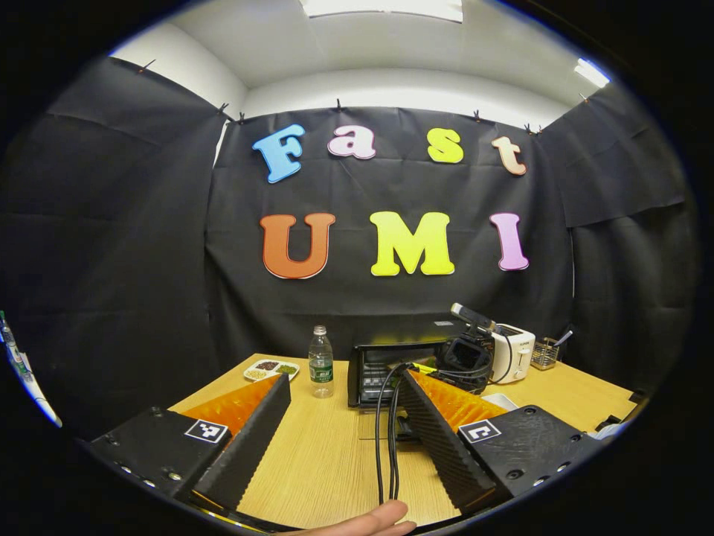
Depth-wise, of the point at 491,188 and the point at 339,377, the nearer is the point at 339,377.
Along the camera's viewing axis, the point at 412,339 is 47.6 cm out.
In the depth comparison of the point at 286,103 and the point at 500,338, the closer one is the point at 500,338.
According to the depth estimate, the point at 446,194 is 94.8 cm from the camera.
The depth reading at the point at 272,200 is 91.2 cm.
